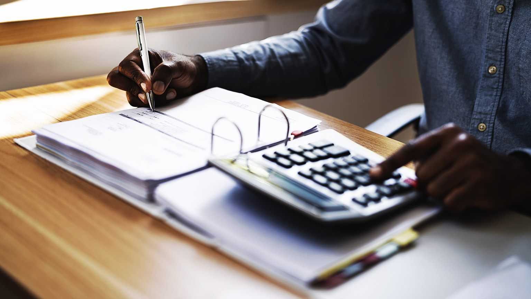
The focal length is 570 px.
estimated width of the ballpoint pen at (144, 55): 11 mm.
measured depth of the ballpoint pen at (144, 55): 745 mm.
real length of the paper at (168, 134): 313 mm.
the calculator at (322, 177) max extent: 205 mm.
